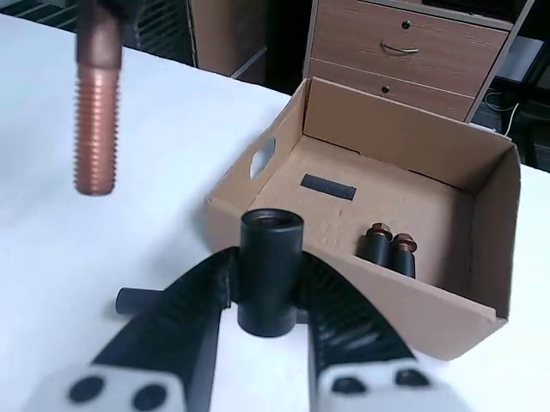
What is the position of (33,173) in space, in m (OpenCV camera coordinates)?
(-0.221, -0.029, 0.345)

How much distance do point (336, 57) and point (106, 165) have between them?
1.127 meters

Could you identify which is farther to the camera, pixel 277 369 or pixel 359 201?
pixel 359 201

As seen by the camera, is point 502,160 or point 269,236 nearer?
point 269,236

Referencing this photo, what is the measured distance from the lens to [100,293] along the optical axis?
0.271 metres

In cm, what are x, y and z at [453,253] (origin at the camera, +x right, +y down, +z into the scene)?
(13.8, 3.8, 31.3)

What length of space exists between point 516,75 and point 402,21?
0.906m

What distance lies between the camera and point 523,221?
1.148ft

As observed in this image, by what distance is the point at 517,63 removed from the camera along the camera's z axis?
1.572 metres

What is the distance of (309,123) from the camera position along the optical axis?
0.390 m

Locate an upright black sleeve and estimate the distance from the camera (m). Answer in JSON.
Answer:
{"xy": [269, 269], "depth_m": 0.124}

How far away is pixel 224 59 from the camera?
4.378 feet

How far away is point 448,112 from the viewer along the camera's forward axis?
1100 millimetres

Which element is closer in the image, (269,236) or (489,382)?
(269,236)

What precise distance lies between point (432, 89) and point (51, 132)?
97.4 cm

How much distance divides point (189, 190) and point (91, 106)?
0.258 metres

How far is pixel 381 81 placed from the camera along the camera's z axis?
3.667ft

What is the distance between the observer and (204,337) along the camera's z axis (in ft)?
0.306
